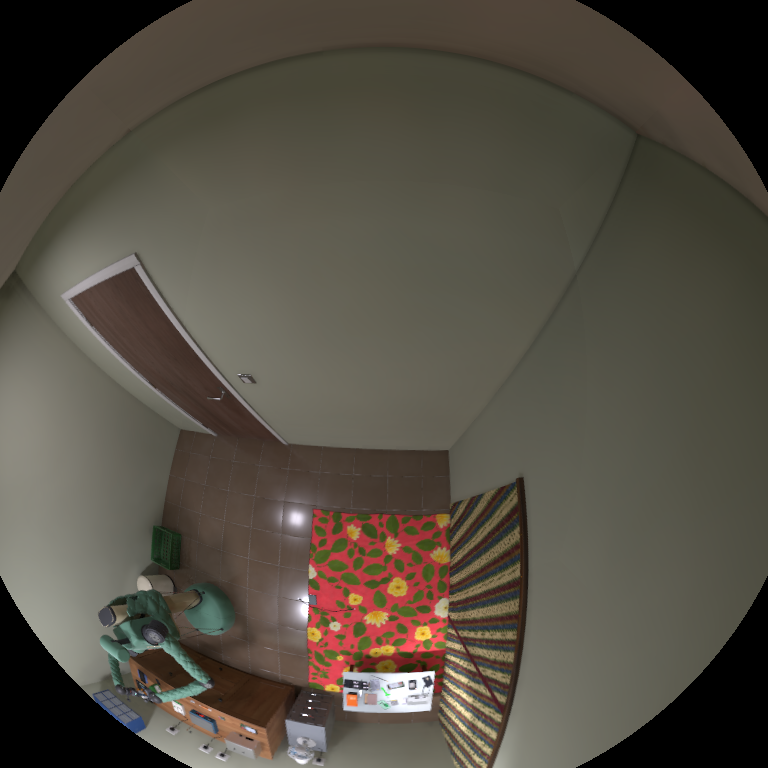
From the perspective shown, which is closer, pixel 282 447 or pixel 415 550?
pixel 415 550

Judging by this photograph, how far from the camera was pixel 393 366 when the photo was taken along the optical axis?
1.141 meters

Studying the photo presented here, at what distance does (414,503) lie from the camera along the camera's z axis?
2.046 metres

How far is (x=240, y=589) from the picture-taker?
1546 millimetres

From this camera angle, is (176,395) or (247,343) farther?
(176,395)

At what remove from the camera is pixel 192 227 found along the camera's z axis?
516mm

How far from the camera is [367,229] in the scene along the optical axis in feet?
1.934

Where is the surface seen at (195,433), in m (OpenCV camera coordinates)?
(-2.075, 0.545, 2.289)

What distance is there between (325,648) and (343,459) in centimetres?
181.3

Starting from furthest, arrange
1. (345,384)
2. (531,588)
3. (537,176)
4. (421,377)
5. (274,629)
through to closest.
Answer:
(274,629) > (345,384) > (421,377) > (531,588) > (537,176)

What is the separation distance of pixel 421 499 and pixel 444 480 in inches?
10.56

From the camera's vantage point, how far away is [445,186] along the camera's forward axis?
472mm

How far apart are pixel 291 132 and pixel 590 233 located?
822 millimetres

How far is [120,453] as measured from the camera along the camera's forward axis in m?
1.378

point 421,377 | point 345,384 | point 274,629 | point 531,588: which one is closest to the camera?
point 531,588

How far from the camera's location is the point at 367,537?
189.0cm

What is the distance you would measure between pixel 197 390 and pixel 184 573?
1972 millimetres

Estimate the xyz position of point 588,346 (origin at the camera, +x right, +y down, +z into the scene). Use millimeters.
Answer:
(615, -113, 603)

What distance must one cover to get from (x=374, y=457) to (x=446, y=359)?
1.442 meters

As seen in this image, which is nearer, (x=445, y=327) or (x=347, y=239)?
(x=347, y=239)

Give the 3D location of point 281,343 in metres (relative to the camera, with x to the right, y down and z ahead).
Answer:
(-0.427, -0.169, 1.011)

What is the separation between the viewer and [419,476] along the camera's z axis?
216.8 centimetres

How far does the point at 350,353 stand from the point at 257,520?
6.161 feet
